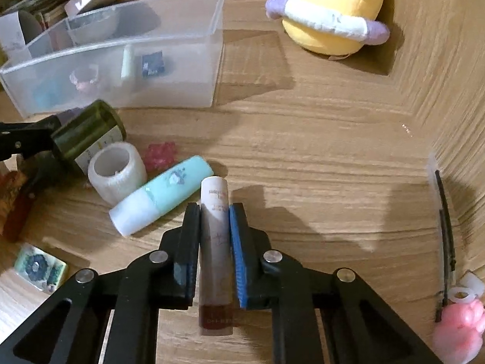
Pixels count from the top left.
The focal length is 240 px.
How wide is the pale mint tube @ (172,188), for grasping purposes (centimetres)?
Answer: 2.3 centimetres
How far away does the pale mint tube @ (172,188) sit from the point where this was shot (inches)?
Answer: 5.7 inches
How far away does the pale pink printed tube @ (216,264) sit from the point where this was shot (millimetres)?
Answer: 97 millimetres
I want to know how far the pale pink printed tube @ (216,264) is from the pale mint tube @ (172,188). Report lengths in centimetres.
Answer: 6.0 centimetres
